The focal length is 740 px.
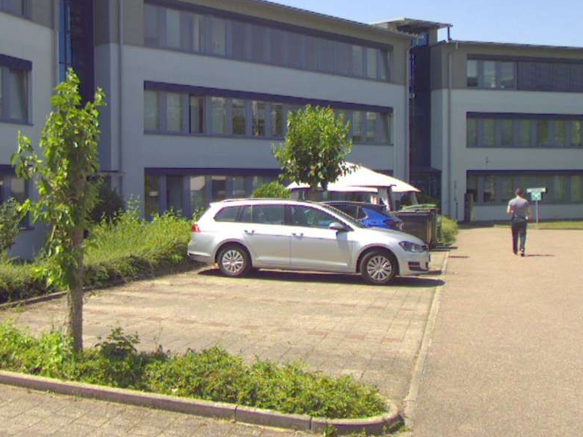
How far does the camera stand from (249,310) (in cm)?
974

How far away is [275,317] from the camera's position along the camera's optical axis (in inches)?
362

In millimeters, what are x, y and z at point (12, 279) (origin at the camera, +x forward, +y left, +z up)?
(9474, 3739, -812)

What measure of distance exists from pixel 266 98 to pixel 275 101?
61.0 inches

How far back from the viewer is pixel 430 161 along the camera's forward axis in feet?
145

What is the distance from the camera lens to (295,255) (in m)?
13.8

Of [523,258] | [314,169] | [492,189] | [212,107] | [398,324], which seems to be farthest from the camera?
[492,189]

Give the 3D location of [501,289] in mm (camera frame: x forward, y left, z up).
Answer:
(12545, -3204, -1073)

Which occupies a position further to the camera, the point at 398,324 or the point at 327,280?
the point at 327,280

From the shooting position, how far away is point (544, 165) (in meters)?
46.7

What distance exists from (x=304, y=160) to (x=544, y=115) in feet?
115

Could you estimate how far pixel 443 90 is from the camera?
143 ft

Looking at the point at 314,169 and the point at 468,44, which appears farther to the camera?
the point at 468,44

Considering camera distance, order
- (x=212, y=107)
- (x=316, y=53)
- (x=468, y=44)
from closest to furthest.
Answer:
(x=212, y=107) → (x=316, y=53) → (x=468, y=44)

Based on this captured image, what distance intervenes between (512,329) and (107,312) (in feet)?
15.4

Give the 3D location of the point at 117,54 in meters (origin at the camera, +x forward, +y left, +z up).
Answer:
(26.22, 6.35, 5.80)

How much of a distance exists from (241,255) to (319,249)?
4.72 ft

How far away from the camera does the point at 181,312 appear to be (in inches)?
367

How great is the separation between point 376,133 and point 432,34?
26.1ft

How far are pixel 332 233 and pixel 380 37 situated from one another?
28871 mm

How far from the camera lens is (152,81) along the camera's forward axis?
27.5 m

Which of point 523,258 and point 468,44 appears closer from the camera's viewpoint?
point 523,258

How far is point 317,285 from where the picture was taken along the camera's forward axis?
1283 centimetres
